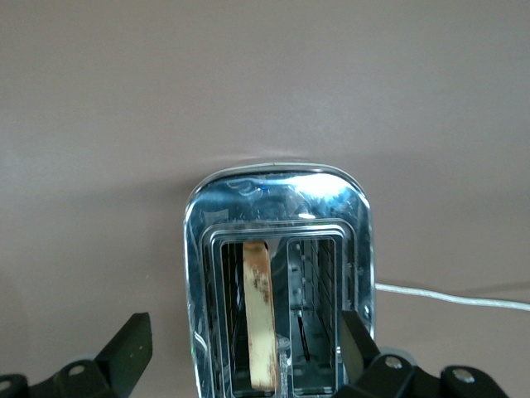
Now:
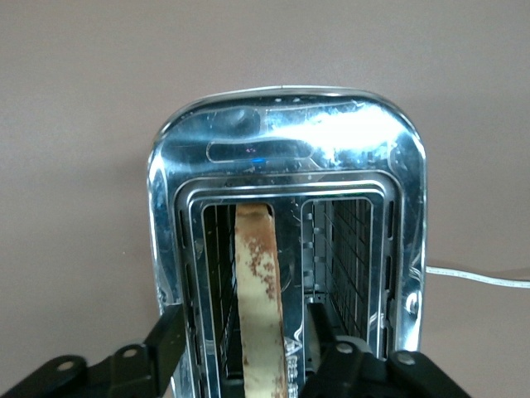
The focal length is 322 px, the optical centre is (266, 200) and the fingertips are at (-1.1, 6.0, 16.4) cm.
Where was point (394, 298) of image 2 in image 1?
[353, 307]
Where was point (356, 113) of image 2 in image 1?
[323, 181]
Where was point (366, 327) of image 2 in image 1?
[335, 329]
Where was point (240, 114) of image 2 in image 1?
[246, 183]
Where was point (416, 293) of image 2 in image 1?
[368, 303]
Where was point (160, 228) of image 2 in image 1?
[191, 257]
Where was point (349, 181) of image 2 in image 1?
[320, 226]
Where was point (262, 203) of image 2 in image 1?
[261, 241]
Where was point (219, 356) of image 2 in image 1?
[230, 350]
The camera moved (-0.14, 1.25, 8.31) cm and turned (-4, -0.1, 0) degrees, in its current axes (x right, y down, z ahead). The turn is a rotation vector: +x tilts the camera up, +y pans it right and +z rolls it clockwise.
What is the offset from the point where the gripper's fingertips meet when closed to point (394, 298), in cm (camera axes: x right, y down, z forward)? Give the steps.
Match in image 1: (353, 307)
Lens distortion: small
With the camera's turn undone = (353, 307) rotated by (4, 0.1, 0) degrees = (352, 283)
Parallax in x = 352 - 394 = -42 px
Pixels from centre = 352 - 266 = 86 px
Depth = (focal length * move right - pixels from centre * move ahead) / parallax = (322 * (-0.14) - 86 * 8.31) / (-42) = (-45.08 - 714.66) / (-42) = -759.74 / (-42) = 18.1 cm
Right of the camera = (x - centre x) * depth / focal length = (394 - 266) * 18.1 / 322 = 7.2 cm
Down from the camera = (y - centre y) * depth / focal length = (298 - 200) * 18.1 / 322 = 5.5 cm
Offset = (right, down, depth) - fingertips = (7.2, 5.5, 18.1) - (-1.1, 6.0, 16.4) = (8.3, -0.5, 1.7) cm
Would closing now pinch that exact spot? no
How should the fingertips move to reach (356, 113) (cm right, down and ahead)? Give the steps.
Match in image 1: (323, 181)
Lens distortion: small
With the camera's turn undone = (323, 181) rotated by (4, 0.1, 0) degrees = (324, 158)
Parallax in y = 158 - 113 = 45 px
Pixels from centre = 158 - 200 = -42 px
Depth = (focal length * move down - pixels from centre * move ahead) / parallax = (322 * 1.25 - (-42) * 8.31) / 45 = (402.5 - (-349.02)) / 45 = 751.52 / 45 = 16.7 cm
Right of the camera = (x - centre x) * depth / focal length = (356 - 266) * 16.7 / 322 = 4.7 cm
Down from the camera = (y - centre y) * depth / focal length = (113 - 200) * 16.7 / 322 = -4.5 cm
Offset = (right, down, depth) - fingertips = (4.7, -4.5, 16.7) - (-1.1, 6.0, 16.4) = (5.8, -10.5, 0.3) cm
Would closing now pinch that exact spot? no
